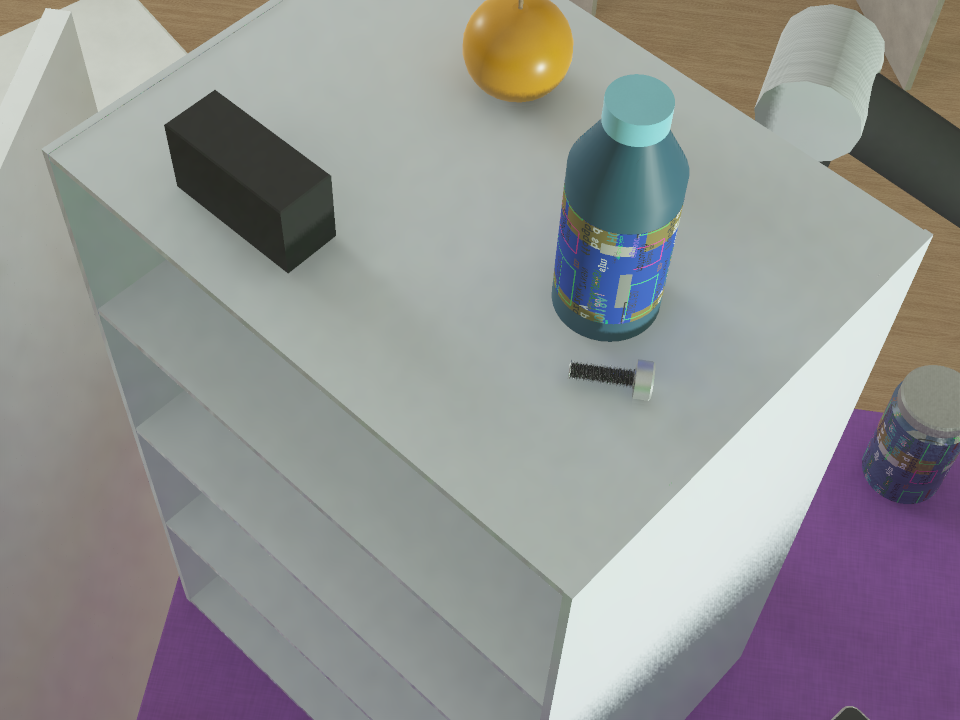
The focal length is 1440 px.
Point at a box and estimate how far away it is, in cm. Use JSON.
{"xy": [252, 180], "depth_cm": 69.9}
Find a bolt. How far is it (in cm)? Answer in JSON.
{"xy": [622, 376], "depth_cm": 68.3}
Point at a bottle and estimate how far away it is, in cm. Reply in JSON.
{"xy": [620, 213], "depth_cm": 63.0}
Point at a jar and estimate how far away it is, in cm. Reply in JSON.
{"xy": [916, 436], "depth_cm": 121.7}
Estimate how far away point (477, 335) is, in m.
0.71
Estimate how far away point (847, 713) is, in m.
1.18
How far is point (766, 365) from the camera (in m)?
0.70
